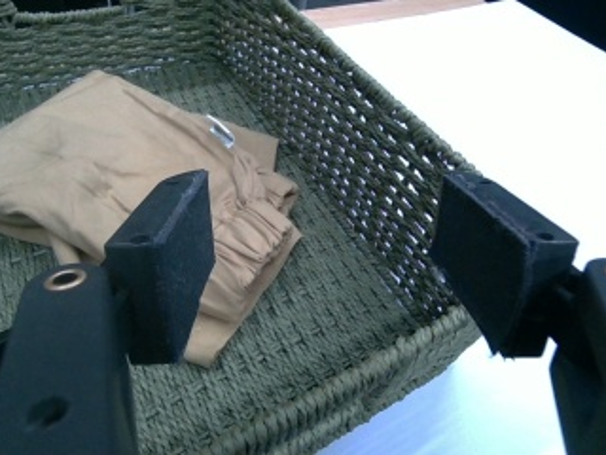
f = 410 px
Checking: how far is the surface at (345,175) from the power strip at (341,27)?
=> not in frame
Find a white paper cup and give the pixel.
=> no white paper cup in this image
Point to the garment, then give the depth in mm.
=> (120,179), 276 millimetres
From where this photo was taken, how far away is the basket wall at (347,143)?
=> 274 millimetres
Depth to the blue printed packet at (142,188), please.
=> not in frame
